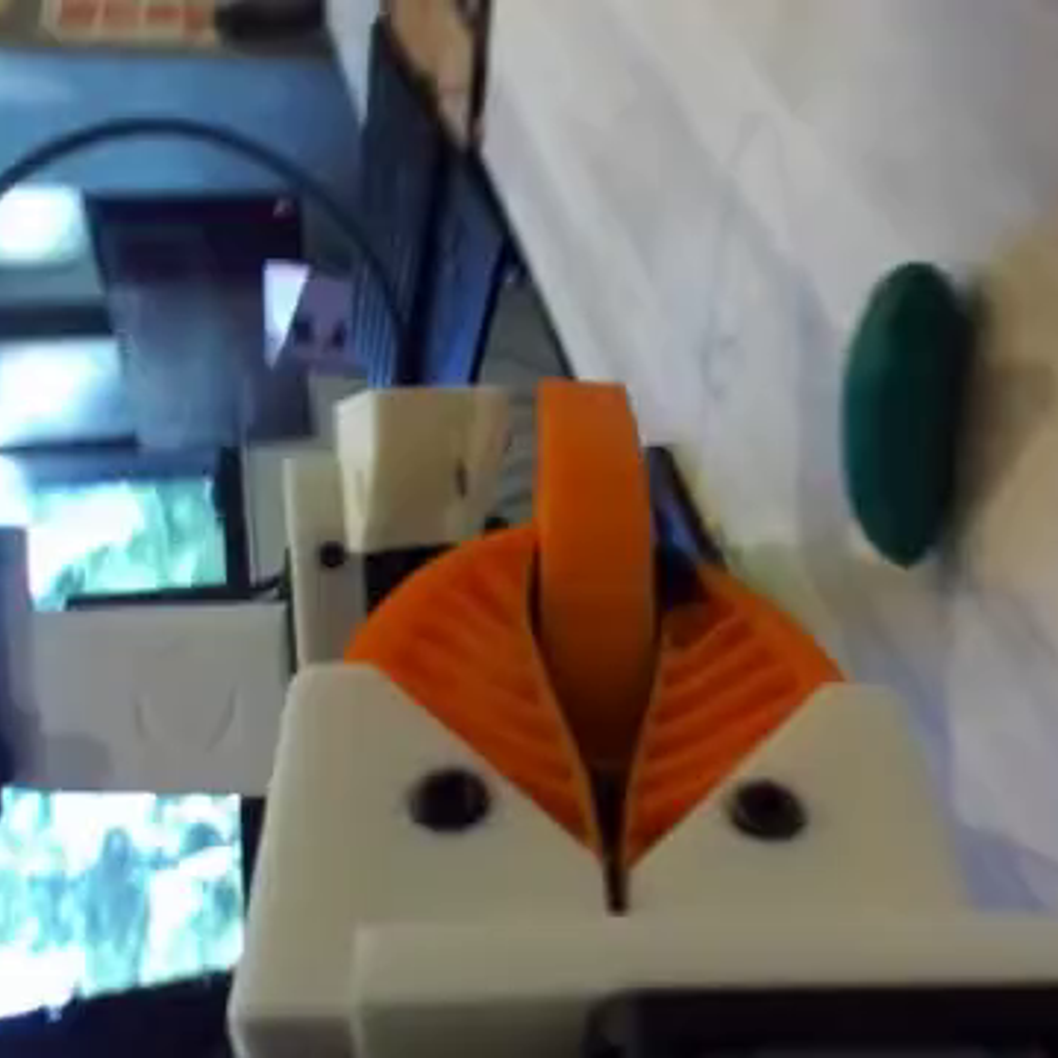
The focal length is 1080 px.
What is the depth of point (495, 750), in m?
0.150
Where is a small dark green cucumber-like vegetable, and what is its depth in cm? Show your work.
Location: (906, 412)
Edge pixels: (892, 562), (917, 263)
Span in pixels = √((917 − 892)² + (562 − 263)²) = 300 px
Physical span ≈ 8.9 cm
Depth = focal length × physical span ÷ span in pixels = 1080 × 8.9 ÷ 300 = 32.0 cm
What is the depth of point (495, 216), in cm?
90.5
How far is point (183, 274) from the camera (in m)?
1.922
